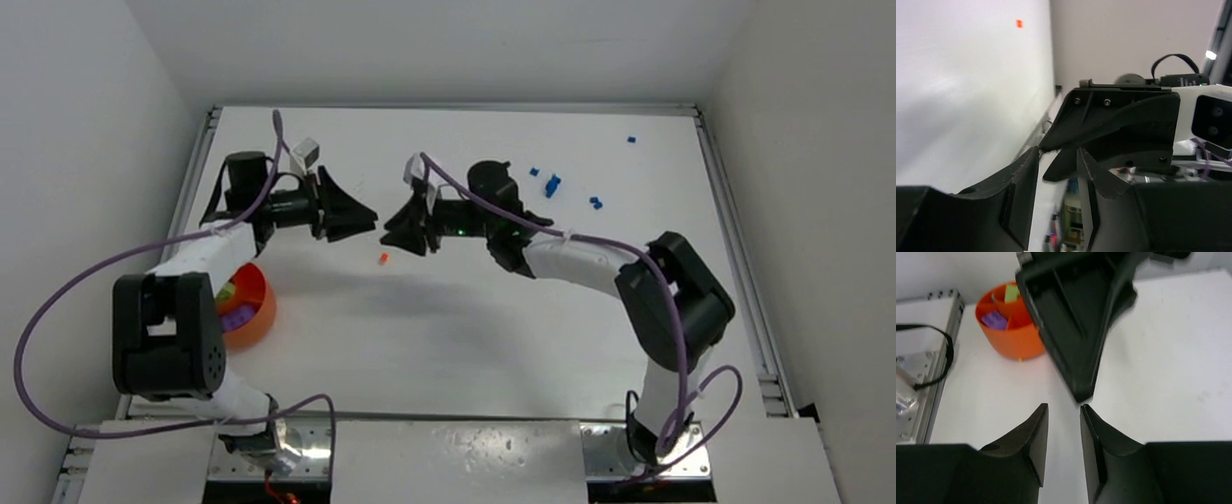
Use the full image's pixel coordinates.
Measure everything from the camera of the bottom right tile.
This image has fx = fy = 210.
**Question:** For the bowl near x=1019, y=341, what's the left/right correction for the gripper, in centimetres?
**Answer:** 8.0 cm to the left.

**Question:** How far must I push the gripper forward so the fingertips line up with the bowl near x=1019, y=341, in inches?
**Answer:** About 8.2 in.

